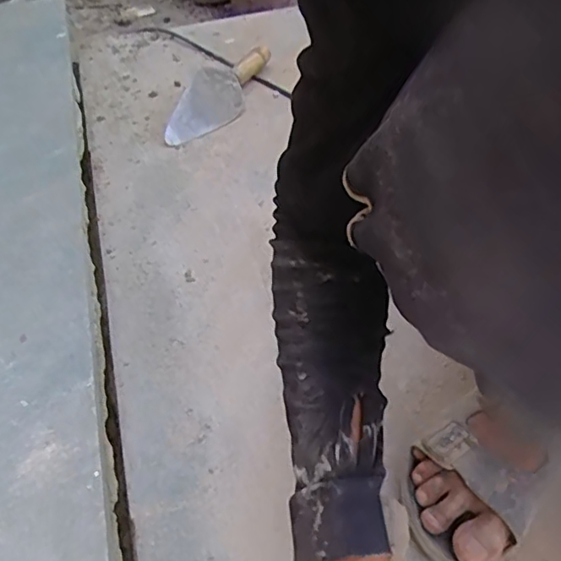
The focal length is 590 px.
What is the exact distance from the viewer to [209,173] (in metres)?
0.851

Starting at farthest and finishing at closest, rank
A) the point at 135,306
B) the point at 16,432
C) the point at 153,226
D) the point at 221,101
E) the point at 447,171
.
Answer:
the point at 221,101
the point at 153,226
the point at 135,306
the point at 16,432
the point at 447,171

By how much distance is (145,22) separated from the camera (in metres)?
1.704

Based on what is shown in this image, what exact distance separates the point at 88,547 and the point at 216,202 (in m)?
0.506

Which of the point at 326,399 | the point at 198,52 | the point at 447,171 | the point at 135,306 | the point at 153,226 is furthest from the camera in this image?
the point at 198,52

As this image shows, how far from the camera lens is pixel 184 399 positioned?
0.573 meters

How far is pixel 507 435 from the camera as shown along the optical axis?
1.528 ft

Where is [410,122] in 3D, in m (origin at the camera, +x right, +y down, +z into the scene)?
(0.037, -0.045, 0.168)

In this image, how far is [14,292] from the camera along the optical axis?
55.1cm

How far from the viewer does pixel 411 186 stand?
0.170 m

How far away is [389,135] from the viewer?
17.5 cm

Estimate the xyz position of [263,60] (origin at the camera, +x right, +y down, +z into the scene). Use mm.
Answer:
(-31, -390, 1040)

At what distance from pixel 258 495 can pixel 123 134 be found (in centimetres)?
64.6

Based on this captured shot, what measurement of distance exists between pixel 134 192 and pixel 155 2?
4.000 feet

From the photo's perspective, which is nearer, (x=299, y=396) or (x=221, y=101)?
(x=299, y=396)

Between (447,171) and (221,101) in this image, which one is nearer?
(447,171)

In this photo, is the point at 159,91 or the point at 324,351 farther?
the point at 159,91

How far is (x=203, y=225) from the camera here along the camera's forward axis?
0.767 meters

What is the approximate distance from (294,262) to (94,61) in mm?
885

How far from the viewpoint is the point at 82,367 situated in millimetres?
481

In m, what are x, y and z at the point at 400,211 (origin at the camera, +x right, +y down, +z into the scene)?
(0.037, -0.021, 0.179)

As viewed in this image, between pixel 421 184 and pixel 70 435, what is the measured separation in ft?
1.208
